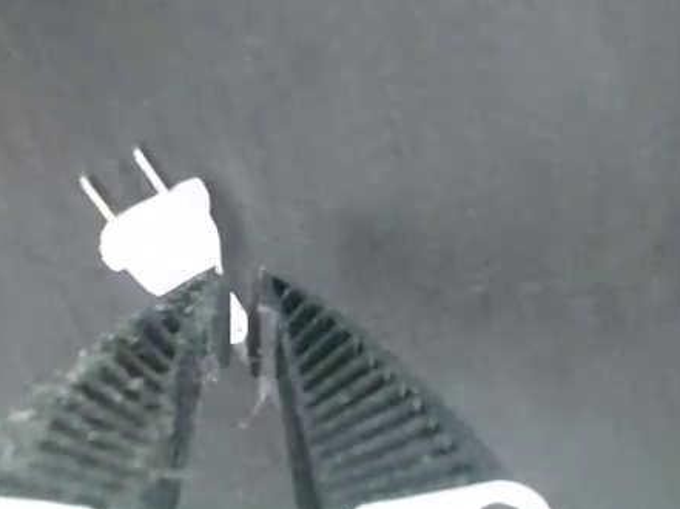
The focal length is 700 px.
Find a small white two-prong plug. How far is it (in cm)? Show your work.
Pixel: (156, 238)
Edge pixels: (101, 235), (210, 204)
Size in pixels = sqrt((210 - 101)**2 + (235 - 204)**2) = 113 px
True size ~ 2.6 cm
Distance from the camera = focal length * true size / size in pixels = 700 * 2.6 / 113 = 16.1 cm
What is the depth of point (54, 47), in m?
0.138
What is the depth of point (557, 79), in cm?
13.9
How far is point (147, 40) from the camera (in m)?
0.137
